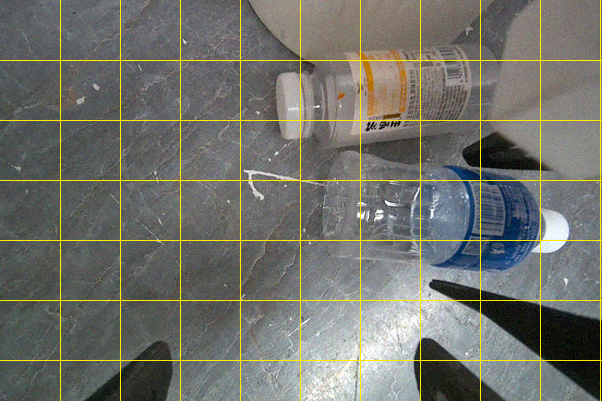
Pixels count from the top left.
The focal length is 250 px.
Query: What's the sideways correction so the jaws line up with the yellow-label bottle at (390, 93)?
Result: 2.4 inches right
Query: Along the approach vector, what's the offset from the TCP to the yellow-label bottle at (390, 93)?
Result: about 4.3 inches
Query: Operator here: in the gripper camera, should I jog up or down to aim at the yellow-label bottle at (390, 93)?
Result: up
